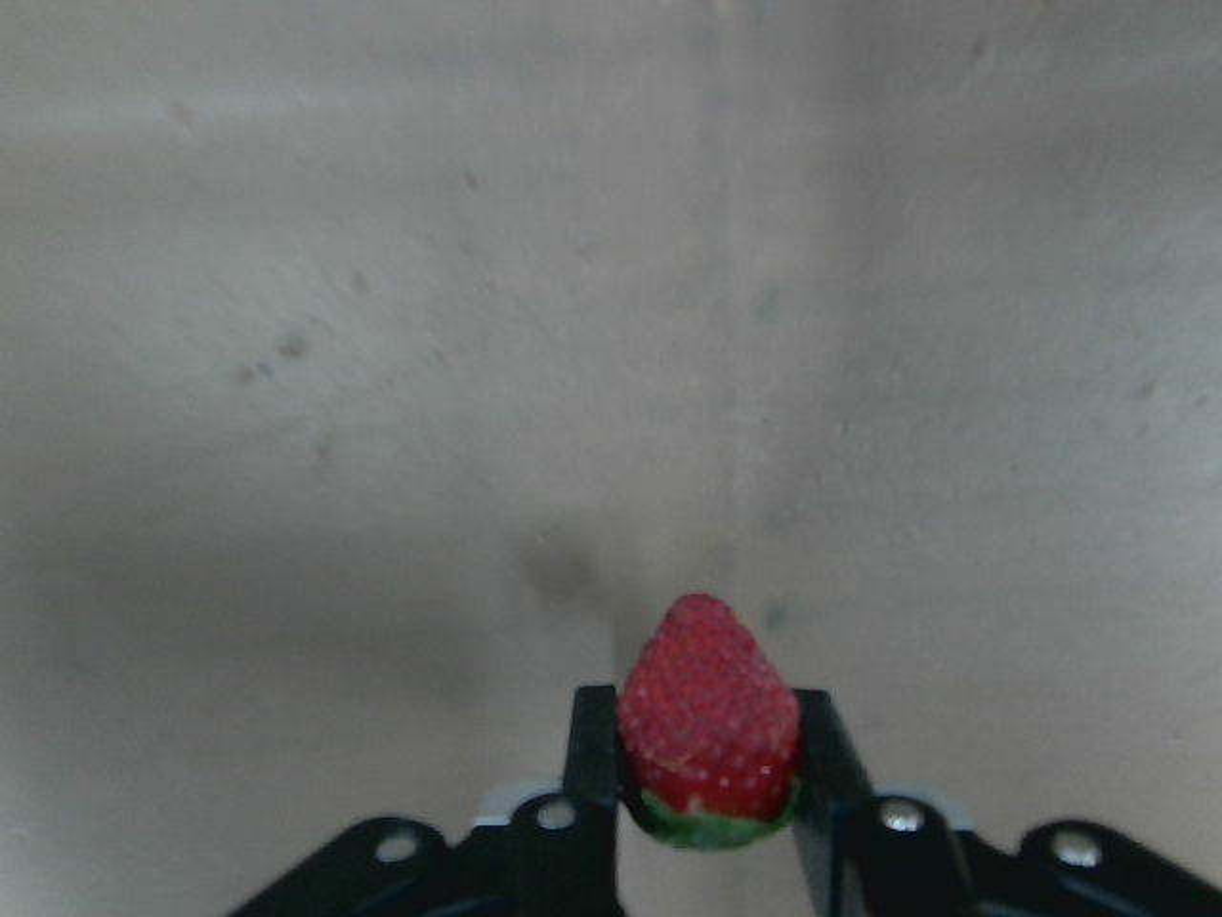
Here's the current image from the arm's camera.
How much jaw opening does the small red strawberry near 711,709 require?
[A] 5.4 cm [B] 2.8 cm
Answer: [B] 2.8 cm
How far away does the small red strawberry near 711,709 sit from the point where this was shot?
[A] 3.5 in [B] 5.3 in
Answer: [B] 5.3 in
